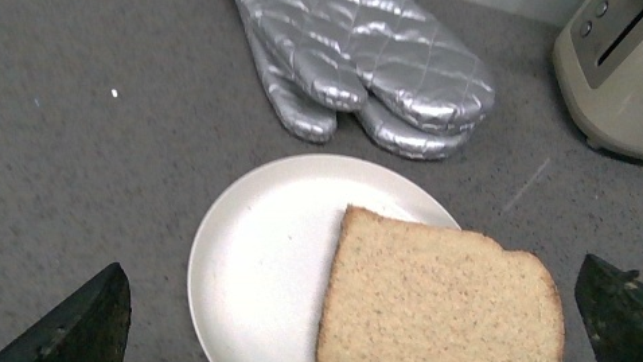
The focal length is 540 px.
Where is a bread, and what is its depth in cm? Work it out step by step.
Position in the image: (436, 312)
Edges: (327, 288), (562, 335)
Size in pixels = √((562 − 327)² + (335 − 288)²) = 240 px
True size ≈ 13.9 cm
Distance = focal length × true size ÷ size in pixels = 540 × 13.9 ÷ 240 = 31.3 cm
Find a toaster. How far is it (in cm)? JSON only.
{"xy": [639, 57], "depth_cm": 40.0}
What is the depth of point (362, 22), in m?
0.47
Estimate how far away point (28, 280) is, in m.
0.30
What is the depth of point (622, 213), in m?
0.43
